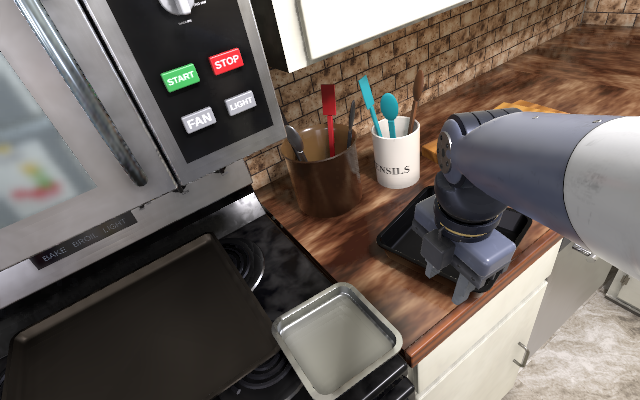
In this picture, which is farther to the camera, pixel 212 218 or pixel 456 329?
pixel 212 218

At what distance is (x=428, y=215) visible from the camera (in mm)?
412

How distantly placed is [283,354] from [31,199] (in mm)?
431

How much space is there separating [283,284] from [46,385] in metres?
0.465

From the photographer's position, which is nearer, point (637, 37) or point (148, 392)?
point (148, 392)

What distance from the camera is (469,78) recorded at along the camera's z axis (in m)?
1.360

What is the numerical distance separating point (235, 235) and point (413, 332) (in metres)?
0.503

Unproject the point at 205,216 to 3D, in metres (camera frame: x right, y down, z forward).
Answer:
(-0.295, 0.043, 0.890)

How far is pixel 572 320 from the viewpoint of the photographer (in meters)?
1.461

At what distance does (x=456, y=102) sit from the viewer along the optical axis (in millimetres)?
1239

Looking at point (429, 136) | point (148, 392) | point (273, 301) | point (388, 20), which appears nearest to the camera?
point (148, 392)

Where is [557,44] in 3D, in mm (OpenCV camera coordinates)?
(1025, -671, 1489)

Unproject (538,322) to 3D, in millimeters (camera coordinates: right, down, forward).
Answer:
(697, 391, 1102)

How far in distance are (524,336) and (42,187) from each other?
117.6cm

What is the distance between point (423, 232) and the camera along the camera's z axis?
43.5 centimetres

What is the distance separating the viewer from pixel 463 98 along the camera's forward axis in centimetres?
125.4

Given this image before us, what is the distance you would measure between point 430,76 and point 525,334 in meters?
0.888

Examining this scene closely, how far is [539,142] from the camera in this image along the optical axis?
196 mm

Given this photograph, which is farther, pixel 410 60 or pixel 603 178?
pixel 410 60

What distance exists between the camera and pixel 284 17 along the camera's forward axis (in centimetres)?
55.8

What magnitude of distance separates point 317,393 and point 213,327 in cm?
25.7

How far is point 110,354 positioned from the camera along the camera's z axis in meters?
0.660

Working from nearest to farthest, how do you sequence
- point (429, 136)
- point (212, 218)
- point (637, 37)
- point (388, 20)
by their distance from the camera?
point (388, 20), point (212, 218), point (429, 136), point (637, 37)
